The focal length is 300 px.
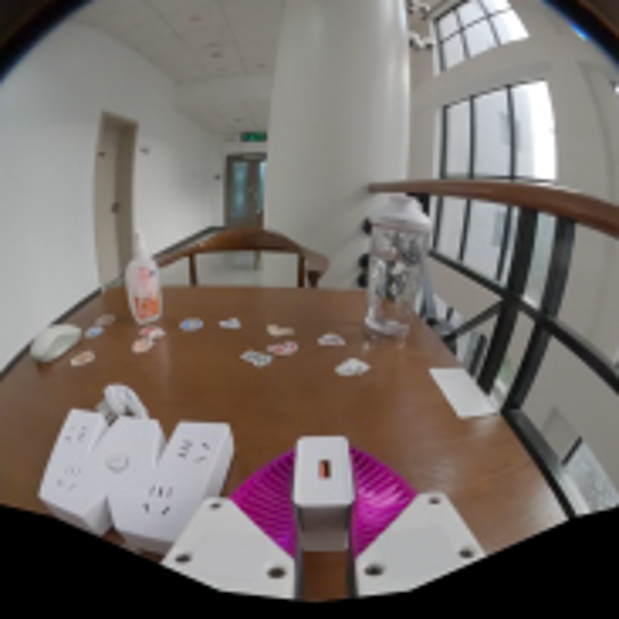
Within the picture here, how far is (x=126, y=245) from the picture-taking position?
3.19 meters

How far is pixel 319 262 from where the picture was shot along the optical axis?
93.6cm

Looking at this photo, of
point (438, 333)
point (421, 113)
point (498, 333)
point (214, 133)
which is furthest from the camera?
point (214, 133)

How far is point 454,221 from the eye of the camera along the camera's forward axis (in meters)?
5.20

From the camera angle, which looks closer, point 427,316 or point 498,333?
point 498,333

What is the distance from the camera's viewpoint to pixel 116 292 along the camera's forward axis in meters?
0.58

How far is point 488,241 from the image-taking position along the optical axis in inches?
172.18

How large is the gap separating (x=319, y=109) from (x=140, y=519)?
163.1 centimetres

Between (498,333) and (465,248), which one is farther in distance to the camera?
(465,248)

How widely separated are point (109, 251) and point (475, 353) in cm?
461.7

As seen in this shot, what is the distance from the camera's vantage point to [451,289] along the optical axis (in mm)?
4428

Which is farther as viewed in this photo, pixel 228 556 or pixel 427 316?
pixel 427 316

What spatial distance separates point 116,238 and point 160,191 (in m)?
1.26

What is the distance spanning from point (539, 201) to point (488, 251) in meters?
4.97

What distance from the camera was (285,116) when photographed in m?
1.36

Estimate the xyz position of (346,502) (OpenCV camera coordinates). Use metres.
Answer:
(0.014, 0.074, 0.096)

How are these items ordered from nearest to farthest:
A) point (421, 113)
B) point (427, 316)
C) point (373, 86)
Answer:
point (427, 316) → point (373, 86) → point (421, 113)

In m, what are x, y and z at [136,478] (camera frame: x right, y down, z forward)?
(-0.117, 0.110, 0.148)

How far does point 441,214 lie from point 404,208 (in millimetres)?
5895

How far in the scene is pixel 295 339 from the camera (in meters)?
0.42

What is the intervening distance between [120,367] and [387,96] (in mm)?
1694

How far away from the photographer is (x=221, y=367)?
343mm

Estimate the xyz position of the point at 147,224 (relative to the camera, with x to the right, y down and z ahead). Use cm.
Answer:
(-229.9, -124.6, 363.4)
